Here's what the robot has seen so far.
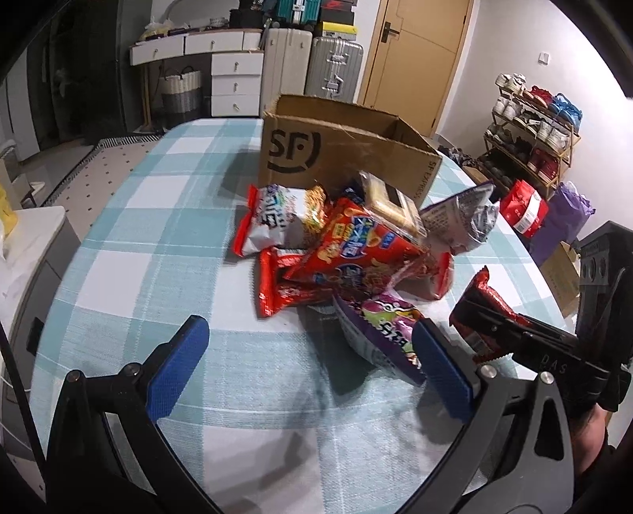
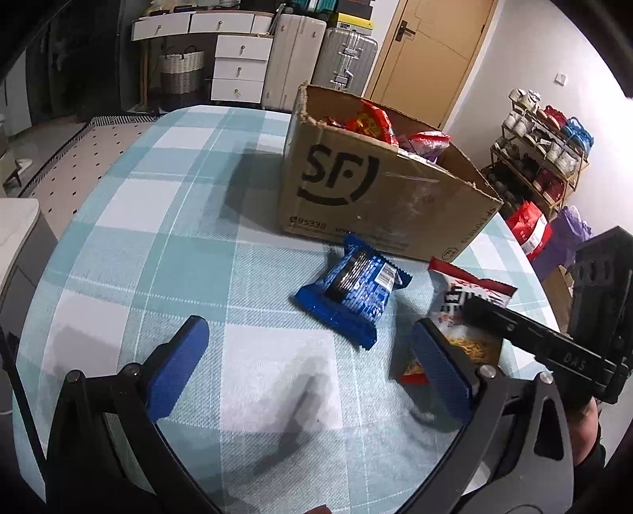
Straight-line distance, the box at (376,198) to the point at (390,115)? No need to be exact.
0.19 metres.
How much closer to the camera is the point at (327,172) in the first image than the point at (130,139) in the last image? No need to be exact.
0.92 metres.
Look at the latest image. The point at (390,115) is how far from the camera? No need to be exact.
0.31 metres.
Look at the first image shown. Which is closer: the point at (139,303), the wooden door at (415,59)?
The point at (139,303).
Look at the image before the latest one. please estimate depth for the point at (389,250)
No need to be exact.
0.17 metres.
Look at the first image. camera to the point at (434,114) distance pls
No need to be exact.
2.35 metres.
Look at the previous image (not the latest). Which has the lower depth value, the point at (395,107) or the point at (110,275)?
The point at (110,275).
